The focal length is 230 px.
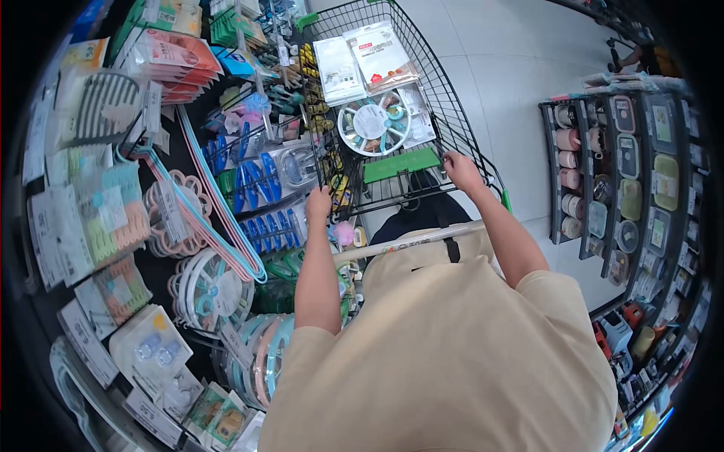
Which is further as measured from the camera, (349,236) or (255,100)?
(349,236)

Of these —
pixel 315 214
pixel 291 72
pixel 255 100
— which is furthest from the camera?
pixel 291 72

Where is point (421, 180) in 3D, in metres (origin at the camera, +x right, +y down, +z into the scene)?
(0.341, -0.306, 1.318)

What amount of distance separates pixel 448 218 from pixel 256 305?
882 mm

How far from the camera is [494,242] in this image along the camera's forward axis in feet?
1.31

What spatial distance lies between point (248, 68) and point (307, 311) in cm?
76.2

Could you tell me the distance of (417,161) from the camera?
0.76m

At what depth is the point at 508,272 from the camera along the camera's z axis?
0.35m

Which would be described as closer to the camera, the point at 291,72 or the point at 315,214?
the point at 315,214

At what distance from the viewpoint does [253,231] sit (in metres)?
0.78

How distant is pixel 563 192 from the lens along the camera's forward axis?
1.16m

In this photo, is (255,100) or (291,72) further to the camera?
(291,72)

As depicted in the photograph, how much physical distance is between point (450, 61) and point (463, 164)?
45.39 inches

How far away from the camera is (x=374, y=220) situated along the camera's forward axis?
4.977 ft

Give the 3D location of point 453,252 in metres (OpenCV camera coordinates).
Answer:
(0.184, 0.041, 0.450)

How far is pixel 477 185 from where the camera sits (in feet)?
1.60

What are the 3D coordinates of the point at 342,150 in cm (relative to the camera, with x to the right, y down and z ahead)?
(-9.5, -37.8, 101.6)

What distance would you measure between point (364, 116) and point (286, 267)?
25.96 inches

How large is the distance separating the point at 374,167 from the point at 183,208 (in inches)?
25.33

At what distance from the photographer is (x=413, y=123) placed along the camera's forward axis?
0.84 m

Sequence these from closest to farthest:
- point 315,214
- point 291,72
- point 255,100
point 315,214 → point 255,100 → point 291,72

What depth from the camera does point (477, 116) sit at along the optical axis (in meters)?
1.20

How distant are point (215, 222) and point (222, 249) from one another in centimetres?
13.8
